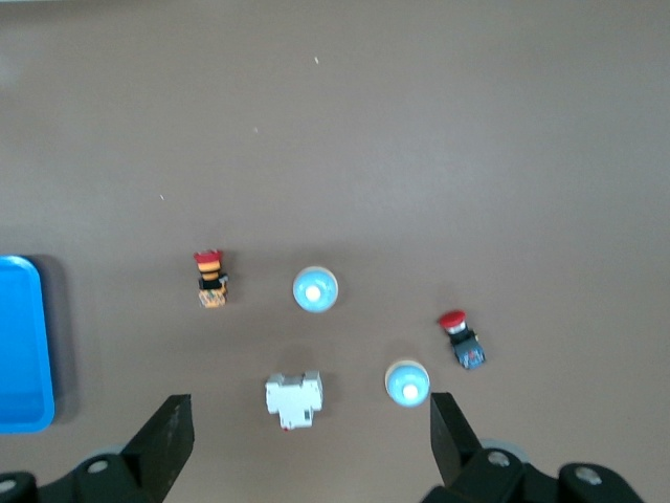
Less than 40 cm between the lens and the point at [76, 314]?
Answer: No.
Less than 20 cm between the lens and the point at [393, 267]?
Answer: No.
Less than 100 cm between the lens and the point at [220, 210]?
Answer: Yes.
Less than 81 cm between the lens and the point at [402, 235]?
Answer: Yes.
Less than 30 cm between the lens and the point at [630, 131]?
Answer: No.
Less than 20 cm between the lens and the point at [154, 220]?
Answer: No.
